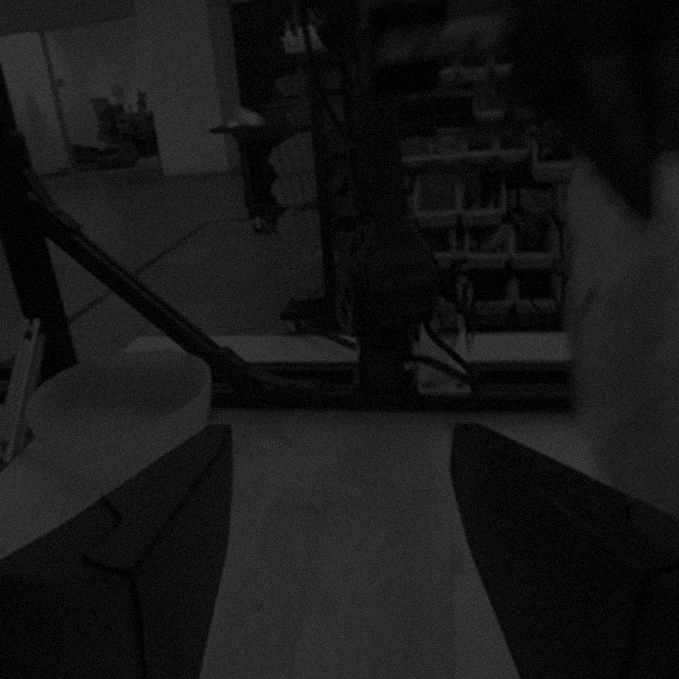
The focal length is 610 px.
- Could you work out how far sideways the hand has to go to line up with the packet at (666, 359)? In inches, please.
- Right by 4.4 in.
